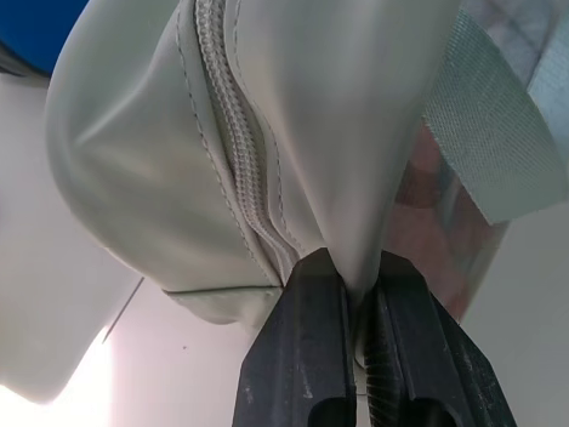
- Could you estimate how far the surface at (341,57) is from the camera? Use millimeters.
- around 69 mm
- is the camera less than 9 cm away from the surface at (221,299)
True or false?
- false
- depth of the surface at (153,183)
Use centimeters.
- around 10.7 cm
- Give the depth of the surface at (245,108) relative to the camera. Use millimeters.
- around 87 mm
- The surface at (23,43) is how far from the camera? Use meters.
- around 0.300 m
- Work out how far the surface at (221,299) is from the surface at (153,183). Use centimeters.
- around 4.5 cm
